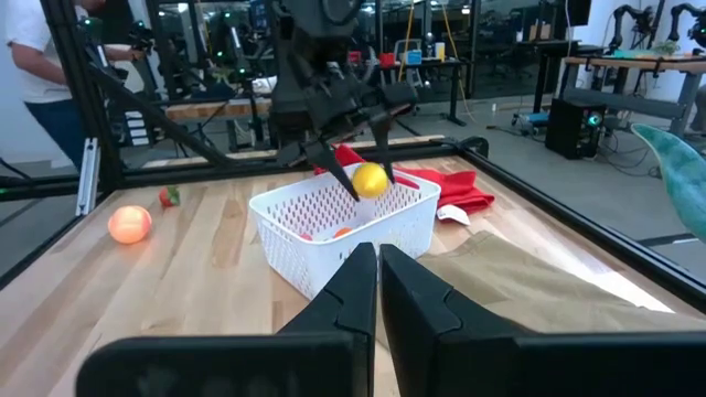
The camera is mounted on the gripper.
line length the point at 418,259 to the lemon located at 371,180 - 0.3 ft
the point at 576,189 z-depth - 8.4 ft
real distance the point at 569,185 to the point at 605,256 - 8.4 ft
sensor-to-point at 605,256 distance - 1.4 ft
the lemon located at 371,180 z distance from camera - 1.4 ft
